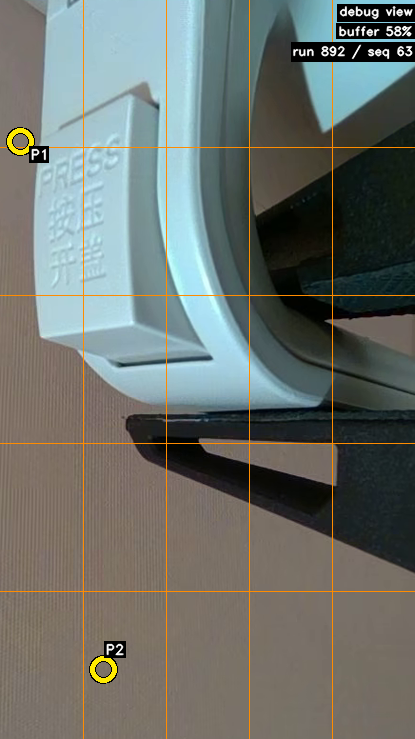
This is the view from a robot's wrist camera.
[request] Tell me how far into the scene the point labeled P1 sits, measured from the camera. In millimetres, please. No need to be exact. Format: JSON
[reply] {"result_mm": 490}
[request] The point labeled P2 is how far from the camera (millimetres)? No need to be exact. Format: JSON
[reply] {"result_mm": 439}
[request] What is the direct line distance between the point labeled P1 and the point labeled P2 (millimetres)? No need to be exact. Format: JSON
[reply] {"result_mm": 408}
